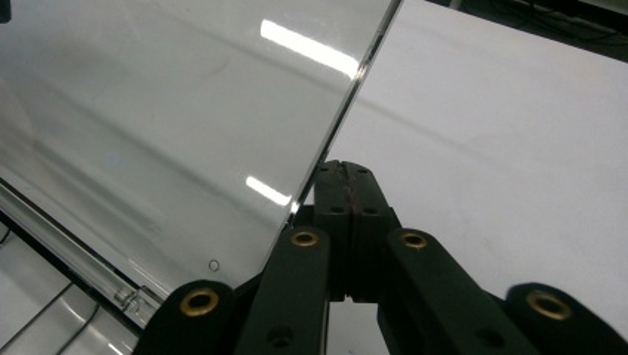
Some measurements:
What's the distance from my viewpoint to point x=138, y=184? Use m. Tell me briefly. 0.159 m or so.
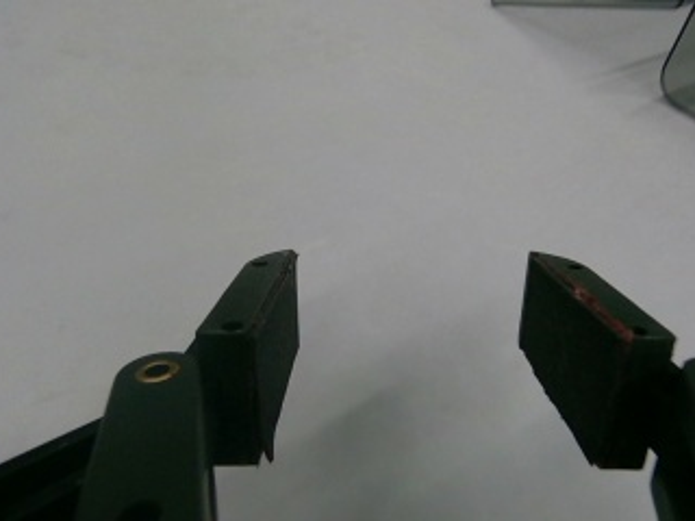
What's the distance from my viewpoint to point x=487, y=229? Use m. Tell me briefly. 0.170 m or so.
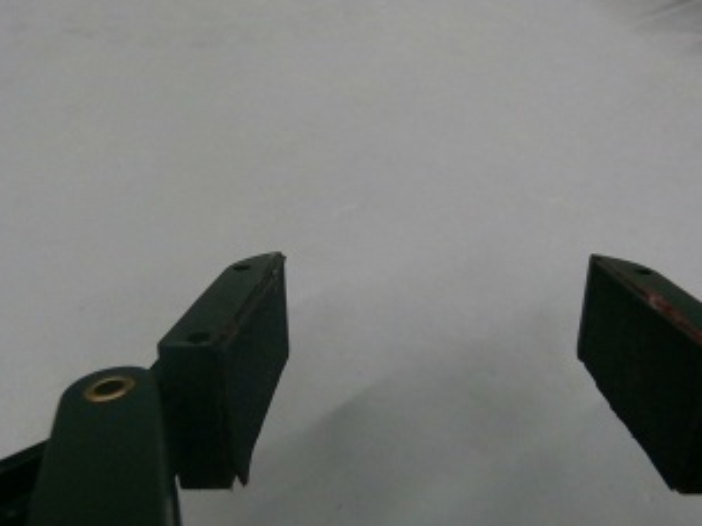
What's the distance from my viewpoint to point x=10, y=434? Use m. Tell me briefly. 0.125 m or so.
